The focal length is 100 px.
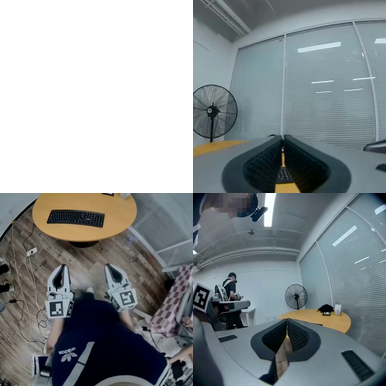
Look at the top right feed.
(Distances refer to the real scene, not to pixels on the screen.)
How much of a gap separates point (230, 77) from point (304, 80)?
1.40 meters

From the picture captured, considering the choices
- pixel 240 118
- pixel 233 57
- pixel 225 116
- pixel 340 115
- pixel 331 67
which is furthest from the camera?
pixel 233 57

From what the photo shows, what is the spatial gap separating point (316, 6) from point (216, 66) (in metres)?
2.20

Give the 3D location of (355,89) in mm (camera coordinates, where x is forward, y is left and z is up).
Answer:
(1097, -763, 67)

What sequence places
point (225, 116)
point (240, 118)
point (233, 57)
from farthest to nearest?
point (233, 57)
point (240, 118)
point (225, 116)

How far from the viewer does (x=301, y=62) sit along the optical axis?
54.85 inches

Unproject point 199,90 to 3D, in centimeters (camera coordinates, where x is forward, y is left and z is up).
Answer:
(126.3, 135.5, 6.6)

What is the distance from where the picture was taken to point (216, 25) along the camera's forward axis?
63.52 inches

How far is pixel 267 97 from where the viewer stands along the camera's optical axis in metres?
1.46

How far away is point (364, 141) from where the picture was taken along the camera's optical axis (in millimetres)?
967

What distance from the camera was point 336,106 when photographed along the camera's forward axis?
114.2cm

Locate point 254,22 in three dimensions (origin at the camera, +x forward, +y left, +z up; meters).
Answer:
(1.950, 0.794, 1.684)

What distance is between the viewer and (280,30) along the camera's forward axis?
1629 mm

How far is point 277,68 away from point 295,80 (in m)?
0.35

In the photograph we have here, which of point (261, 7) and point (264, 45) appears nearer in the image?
point (264, 45)

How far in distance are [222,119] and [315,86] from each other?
1406 millimetres

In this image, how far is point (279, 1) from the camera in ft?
5.93

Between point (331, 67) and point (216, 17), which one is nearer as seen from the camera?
point (331, 67)

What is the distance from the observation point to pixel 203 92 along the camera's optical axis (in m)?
1.30

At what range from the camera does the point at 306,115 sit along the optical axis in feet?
4.06

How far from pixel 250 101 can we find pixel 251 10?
6.926 ft

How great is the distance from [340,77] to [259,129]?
1.25 m

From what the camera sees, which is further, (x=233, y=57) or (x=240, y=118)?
(x=233, y=57)
